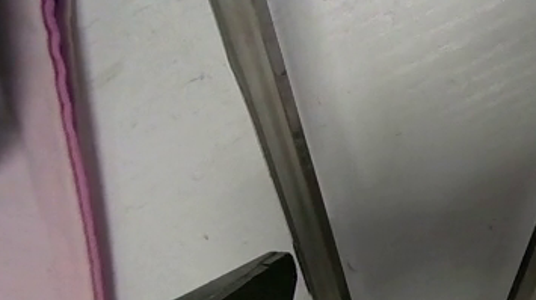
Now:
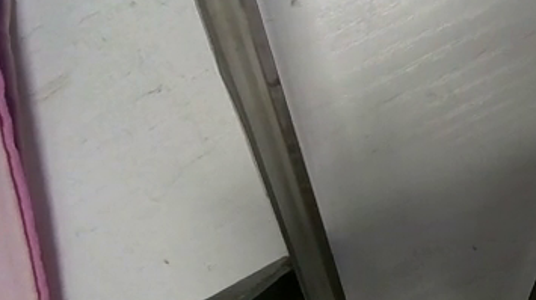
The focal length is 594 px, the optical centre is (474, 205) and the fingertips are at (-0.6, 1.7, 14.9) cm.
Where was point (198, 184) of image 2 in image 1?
[234, 165]
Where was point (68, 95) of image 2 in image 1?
[121, 82]
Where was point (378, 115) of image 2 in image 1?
[401, 100]
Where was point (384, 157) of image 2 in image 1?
[405, 140]
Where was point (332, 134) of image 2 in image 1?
[356, 119]
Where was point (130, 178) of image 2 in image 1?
[174, 159]
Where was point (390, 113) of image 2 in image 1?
[412, 99]
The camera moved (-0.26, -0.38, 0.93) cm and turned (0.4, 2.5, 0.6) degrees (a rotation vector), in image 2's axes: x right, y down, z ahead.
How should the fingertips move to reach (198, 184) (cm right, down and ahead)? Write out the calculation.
In image 1: (234, 165)
Lens distortion: small
Corrected for the turn = (234, 165) rotated by (-0.4, -2.5, -0.6) degrees = (203, 171)
Disparity in y = 171 - 184 = -13 px
Pixels from centre = 171 - 205 = -34 px
Depth = (focal length · move down - pixels from centre · move ahead) / disparity = (594 · (-0.38) - (-34) · 0.93) / (-13) = (-225.72 - (-31.62)) / (-13) = -194.1 / (-13) = 14.9 cm
Right of the camera = (x - centre x) · depth / focal length = (198 - 474) · 14.9 / 594 = -6.9 cm
Down from the camera = (y - centre y) · depth / focal length = (184 - 205) · 14.9 / 594 = -0.5 cm
Offset = (right, down, depth) - fingertips = (-6.9, -0.5, 14.9) - (-0.6, 1.7, 14.9) = (-6.3, -2.2, 0.0) cm
Is that point where the fingertips would close? no
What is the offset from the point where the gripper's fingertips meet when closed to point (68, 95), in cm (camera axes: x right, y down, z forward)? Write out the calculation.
In image 1: (121, 82)
Lens distortion: small
Corrected for the turn = (121, 82) rotated by (-0.4, -2.5, -0.6) degrees = (84, 87)
Disparity in x = 84 - 68 = 16 px
Pixels from centre = 84 - 474 = -390 px
Depth = (focal length · move right - pixels from centre · move ahead) / disparity = (594 · (-0.26) - (-390) · 0.93) / 16 = (-154.44 - (-362.7)) / 16 = 208.26 / 16 = 13.0 cm
Right of the camera ≈ -9.0 cm
Down from the camera ≈ -2.5 cm
Offset = (right, down, depth) - fingertips = (-9.0, -2.5, 13.0) - (-0.6, 1.7, 14.9) = (-8.4, -4.2, -1.9) cm
Is that point where the fingertips would close? no
